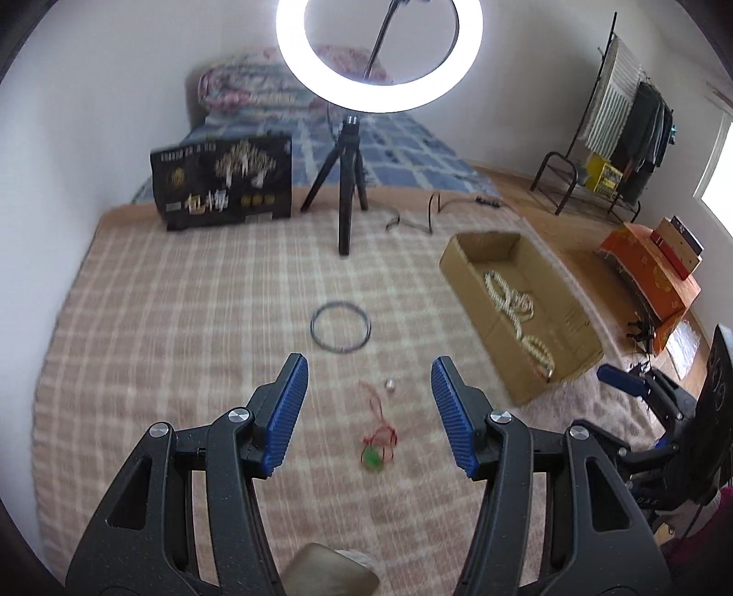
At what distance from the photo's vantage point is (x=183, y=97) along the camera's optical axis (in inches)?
25.91

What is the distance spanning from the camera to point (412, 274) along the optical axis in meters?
0.418

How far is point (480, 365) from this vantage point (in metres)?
0.327

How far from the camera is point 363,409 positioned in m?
0.270

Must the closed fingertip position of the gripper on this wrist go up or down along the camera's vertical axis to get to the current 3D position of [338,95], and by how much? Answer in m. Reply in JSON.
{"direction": "up", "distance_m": 0.281}

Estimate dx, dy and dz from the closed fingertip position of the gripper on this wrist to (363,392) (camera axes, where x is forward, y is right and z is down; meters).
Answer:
(0.153, -0.004, 0.073)

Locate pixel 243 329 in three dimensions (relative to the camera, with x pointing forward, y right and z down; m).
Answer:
(0.306, -0.144, 0.047)

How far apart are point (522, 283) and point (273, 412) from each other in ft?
1.549

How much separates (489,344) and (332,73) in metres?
0.396

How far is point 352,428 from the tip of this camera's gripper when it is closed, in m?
0.162

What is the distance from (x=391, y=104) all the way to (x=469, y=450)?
1.263 feet

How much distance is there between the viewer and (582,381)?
1.062ft

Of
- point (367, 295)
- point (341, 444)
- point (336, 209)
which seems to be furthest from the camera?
point (336, 209)

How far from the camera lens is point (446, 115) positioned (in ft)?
4.884

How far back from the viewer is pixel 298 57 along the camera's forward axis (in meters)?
0.244

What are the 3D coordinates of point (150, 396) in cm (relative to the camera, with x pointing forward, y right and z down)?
(22.2, -23.4, 11.6)

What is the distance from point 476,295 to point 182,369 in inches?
14.48

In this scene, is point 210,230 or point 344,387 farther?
point 210,230

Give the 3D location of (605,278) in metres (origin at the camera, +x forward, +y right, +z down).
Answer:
(1.188, 1.359, -0.063)

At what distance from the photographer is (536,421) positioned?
0.921 ft

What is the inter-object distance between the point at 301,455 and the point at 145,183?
74.9 cm

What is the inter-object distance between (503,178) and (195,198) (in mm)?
2035

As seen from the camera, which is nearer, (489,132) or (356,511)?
(356,511)

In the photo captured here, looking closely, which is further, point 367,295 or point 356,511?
point 367,295

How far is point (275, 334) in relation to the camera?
1.022 ft

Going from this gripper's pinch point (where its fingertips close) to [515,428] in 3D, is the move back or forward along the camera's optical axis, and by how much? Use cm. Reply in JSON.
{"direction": "back", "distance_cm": 6.2}

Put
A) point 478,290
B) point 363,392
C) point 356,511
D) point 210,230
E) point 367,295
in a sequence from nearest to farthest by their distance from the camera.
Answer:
point 356,511
point 363,392
point 478,290
point 367,295
point 210,230
